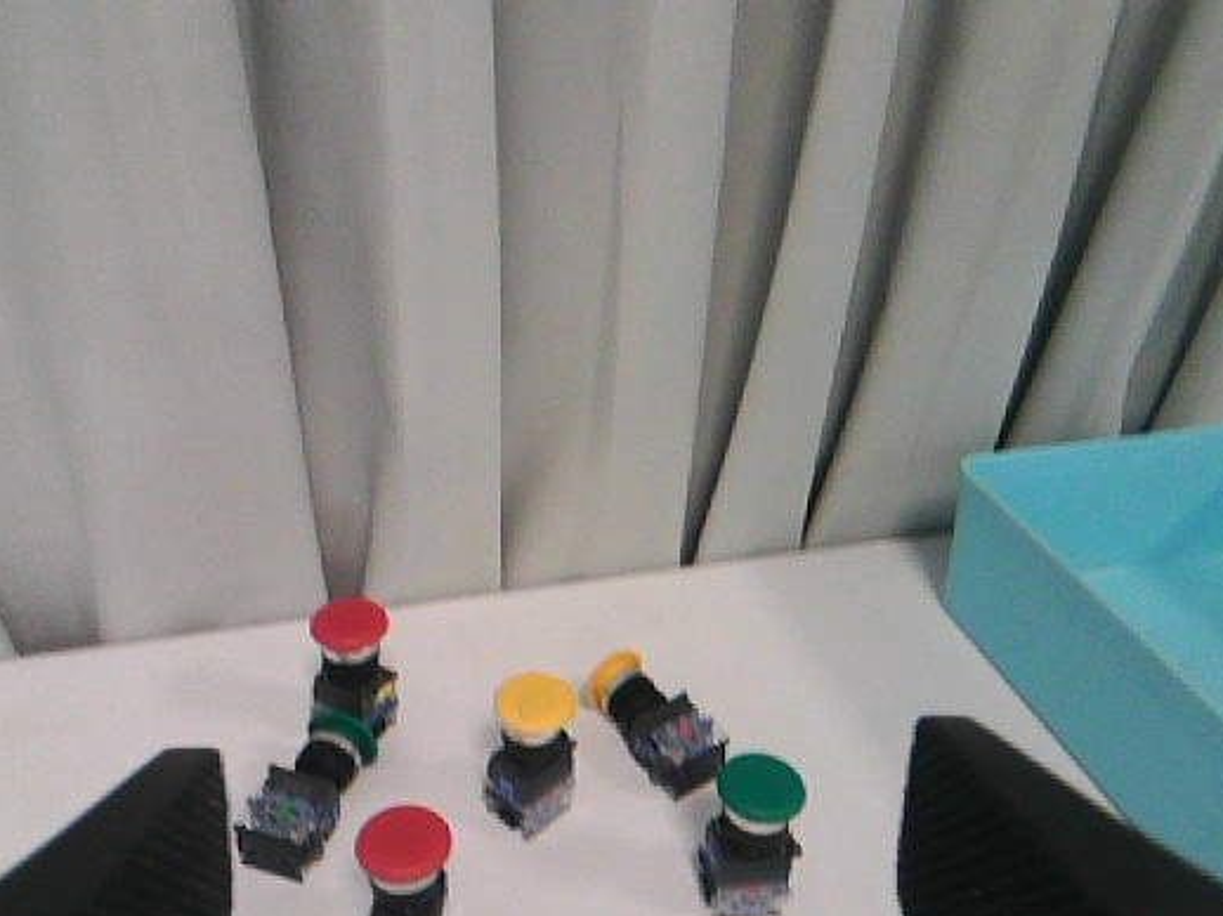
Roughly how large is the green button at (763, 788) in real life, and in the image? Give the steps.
Real span ≈ 3.7 cm
Edges: (718, 788), (803, 788)
Apparent span = 803 - 718 = 85 px
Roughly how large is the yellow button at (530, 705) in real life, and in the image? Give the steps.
Real span ≈ 3.7 cm
Edges: (496, 705), (577, 705)
Apparent span = 577 - 496 = 81 px
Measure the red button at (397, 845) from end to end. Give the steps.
Real span ≈ 3.7 cm
Edges: (355, 845), (449, 845)
Apparent span = 449 - 355 = 94 px
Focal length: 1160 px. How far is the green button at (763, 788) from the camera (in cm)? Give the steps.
Depth = focal length × real span / apparent span = 1160 × 3.7 / 85 = 50.5 cm
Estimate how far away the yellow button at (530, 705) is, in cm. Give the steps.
Depth = focal length × real span / apparent span = 1160 × 3.7 / 81 = 53.0 cm
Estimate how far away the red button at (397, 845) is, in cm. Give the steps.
Depth = focal length × real span / apparent span = 1160 × 3.7 / 94 = 45.7 cm
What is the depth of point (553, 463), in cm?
67.5
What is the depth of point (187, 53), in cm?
47.9
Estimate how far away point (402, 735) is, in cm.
61.7
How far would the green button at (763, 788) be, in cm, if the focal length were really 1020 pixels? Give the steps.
Depth = focal length × real span / apparent span = 1020 × 3.7 / 85 = 44.4 cm
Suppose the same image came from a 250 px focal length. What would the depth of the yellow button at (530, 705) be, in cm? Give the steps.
Depth = focal length × real span / apparent span = 250 × 3.7 / 81 = 11.4 cm
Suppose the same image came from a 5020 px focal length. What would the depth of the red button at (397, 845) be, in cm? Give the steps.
Depth = focal length × real span / apparent span = 5020 × 3.7 / 94 = 197.6 cm
